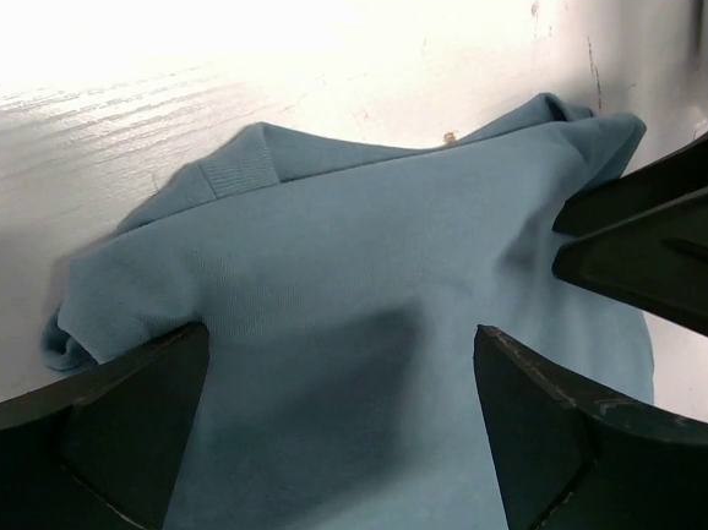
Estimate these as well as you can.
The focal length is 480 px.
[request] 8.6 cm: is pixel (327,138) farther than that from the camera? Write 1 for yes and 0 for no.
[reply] 1
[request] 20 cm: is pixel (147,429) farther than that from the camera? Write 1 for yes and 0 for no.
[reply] 0
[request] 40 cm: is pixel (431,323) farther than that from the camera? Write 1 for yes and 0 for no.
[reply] 0
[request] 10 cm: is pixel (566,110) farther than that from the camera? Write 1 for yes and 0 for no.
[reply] 1
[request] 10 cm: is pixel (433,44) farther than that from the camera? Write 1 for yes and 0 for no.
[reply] 1
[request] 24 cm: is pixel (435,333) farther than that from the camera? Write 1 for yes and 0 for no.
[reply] 0
